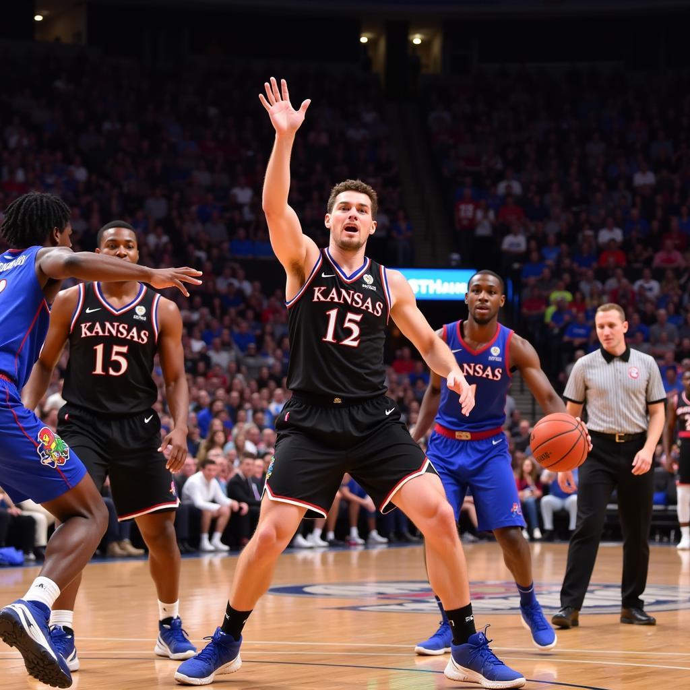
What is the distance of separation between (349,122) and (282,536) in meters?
39.2

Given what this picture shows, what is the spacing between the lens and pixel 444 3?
165ft

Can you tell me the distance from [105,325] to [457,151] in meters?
36.7

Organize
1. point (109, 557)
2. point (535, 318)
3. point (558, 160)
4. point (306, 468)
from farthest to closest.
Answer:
1. point (558, 160)
2. point (535, 318)
3. point (109, 557)
4. point (306, 468)

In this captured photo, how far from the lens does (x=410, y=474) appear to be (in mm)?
10313

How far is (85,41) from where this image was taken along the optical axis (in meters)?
49.0

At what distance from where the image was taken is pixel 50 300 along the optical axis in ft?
31.5

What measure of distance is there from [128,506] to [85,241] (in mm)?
25989

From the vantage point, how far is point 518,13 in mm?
51277

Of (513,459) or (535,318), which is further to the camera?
(535,318)

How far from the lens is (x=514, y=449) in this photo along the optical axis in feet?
108

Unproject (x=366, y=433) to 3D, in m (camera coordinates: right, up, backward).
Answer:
(0.10, -0.42, -10.44)

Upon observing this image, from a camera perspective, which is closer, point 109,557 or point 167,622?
point 167,622

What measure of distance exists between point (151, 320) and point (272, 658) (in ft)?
6.35

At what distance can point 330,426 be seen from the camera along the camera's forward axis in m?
10.4

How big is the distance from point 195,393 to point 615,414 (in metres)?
16.9

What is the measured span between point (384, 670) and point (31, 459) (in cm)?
275

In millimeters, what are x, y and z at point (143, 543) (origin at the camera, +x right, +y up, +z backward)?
(-2439, -2398, -26929)

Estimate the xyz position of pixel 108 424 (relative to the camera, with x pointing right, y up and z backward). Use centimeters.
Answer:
(-124, -42, -1174)

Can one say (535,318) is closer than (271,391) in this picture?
No

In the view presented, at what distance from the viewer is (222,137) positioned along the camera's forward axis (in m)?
45.7

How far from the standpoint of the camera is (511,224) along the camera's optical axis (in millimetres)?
43981

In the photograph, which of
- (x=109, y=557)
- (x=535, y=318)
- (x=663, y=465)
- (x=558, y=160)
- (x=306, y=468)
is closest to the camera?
(x=306, y=468)
